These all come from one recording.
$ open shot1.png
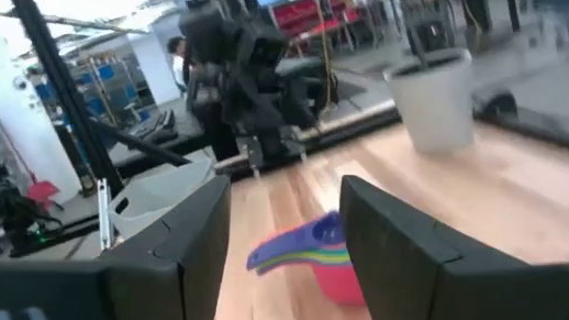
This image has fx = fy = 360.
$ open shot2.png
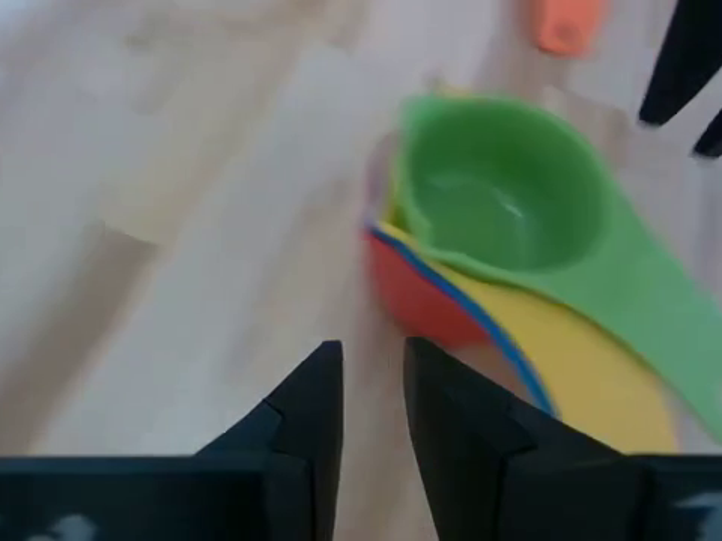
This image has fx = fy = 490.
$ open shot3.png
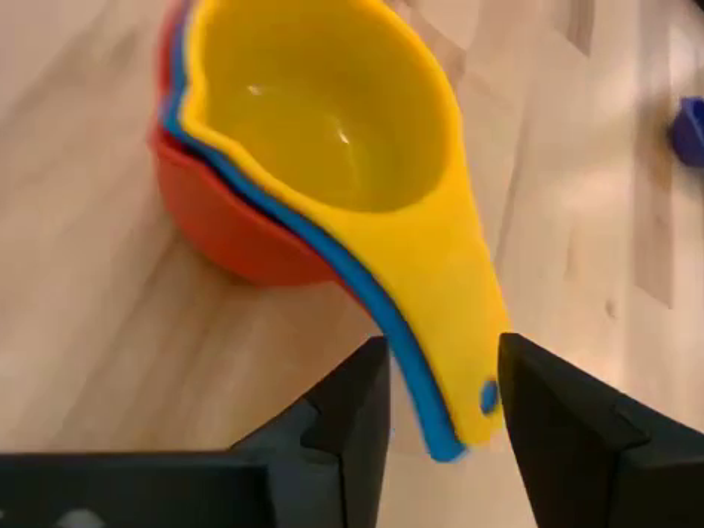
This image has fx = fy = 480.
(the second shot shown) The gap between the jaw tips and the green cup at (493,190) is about 11.5 cm.
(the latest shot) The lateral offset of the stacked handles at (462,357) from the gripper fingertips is 0.6 cm to the right.
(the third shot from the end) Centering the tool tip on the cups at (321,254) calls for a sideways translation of 5.3 cm to the right.
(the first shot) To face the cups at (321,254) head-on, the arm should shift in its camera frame down.
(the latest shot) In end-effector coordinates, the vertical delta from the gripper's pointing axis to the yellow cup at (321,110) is 5.1 cm up.
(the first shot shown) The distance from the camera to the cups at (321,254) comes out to 34.3 cm.
